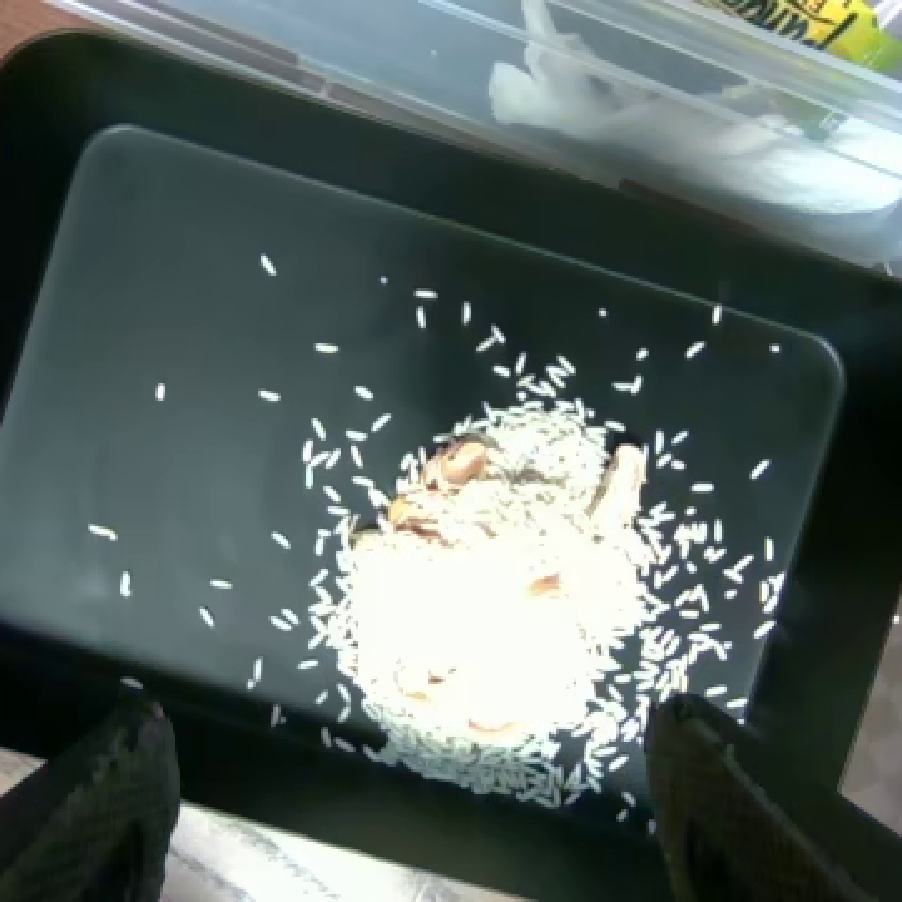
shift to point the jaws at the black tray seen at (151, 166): 3.0 inches to the left, 1.6 inches up
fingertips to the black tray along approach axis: 7.5 inches
